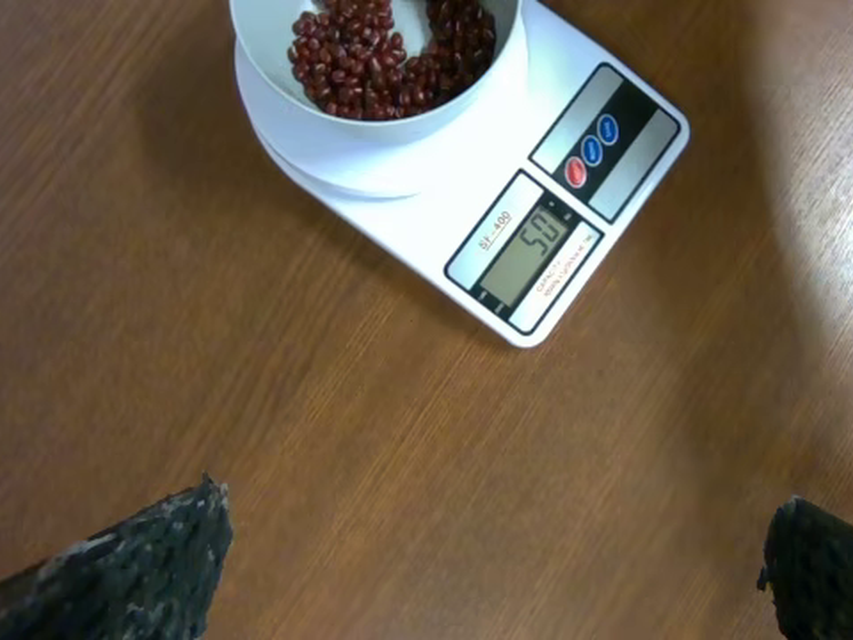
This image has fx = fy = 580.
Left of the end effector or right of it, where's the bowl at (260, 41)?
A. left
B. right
A
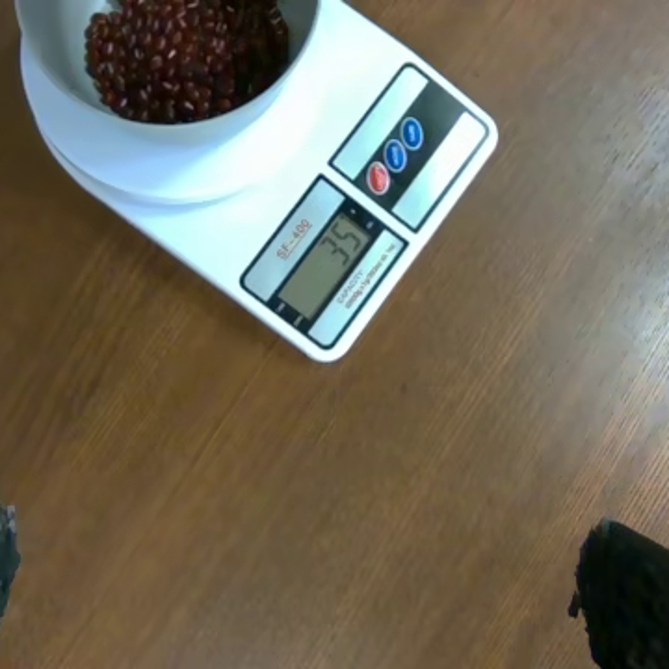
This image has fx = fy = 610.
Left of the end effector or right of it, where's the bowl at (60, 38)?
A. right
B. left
B
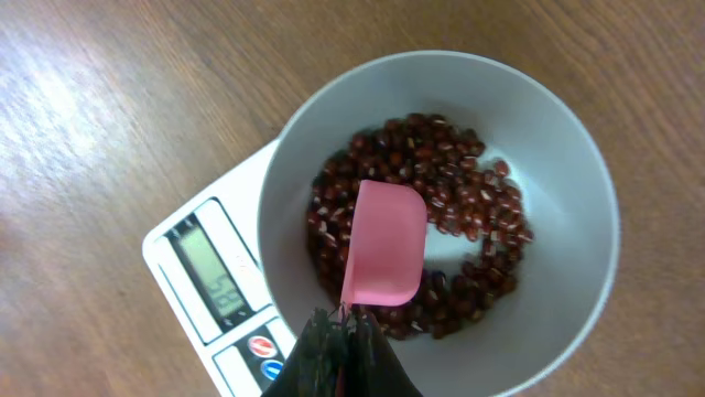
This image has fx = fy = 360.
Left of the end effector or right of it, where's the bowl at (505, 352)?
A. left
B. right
B
